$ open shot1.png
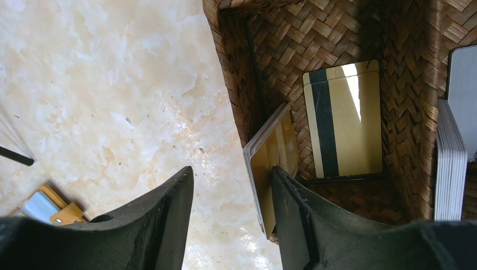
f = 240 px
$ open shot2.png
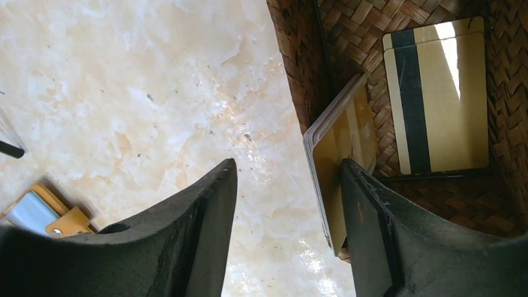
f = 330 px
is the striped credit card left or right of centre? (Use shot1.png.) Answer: right
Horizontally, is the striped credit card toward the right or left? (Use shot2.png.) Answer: right
